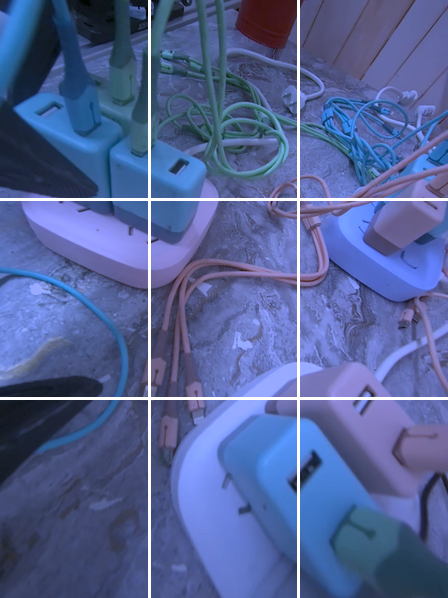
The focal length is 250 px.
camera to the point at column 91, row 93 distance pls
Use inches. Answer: 3.8
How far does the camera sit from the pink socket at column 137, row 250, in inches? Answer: 5.7
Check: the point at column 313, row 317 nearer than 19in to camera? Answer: yes
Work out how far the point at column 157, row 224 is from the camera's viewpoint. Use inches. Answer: 5.5
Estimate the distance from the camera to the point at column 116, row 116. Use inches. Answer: 4.6
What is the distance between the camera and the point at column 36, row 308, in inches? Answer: 5.8
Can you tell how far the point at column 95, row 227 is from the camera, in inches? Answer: 5.6
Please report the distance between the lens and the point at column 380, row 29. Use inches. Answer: 17.1
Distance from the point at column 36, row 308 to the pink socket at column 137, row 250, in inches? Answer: 2.5
